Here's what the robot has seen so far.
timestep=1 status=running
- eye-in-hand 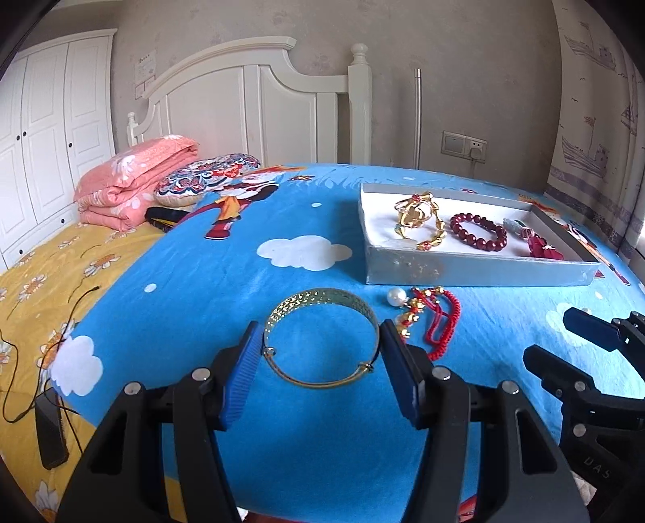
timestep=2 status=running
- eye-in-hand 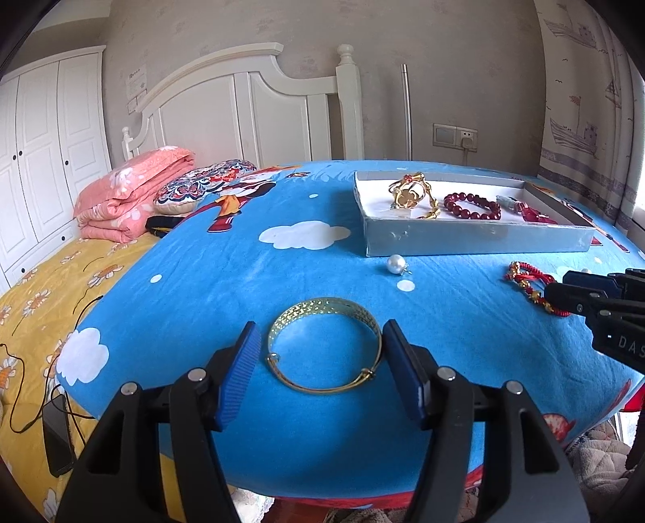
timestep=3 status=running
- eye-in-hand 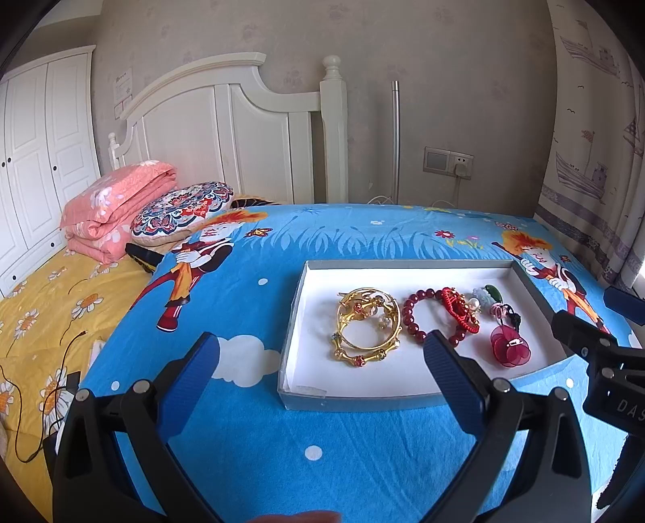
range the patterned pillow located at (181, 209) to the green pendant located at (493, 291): 29 inches.
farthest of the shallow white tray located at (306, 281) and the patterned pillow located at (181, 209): The patterned pillow.
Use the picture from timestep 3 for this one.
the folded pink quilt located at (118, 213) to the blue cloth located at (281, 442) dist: 41 inches.
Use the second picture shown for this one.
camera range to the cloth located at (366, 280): 7 inches.
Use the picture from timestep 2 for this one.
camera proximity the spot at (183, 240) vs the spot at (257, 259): The spot at (257, 259).
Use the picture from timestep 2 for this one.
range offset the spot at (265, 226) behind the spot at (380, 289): 4 inches.
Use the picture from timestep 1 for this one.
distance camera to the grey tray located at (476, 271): 7 inches.
